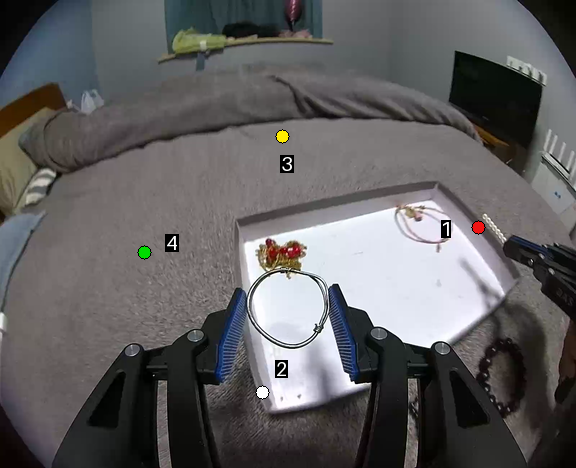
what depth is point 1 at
209 mm.

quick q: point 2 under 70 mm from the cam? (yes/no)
No.

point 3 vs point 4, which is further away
Point 3.

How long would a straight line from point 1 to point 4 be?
440 mm.

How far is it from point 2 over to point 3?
478 mm.

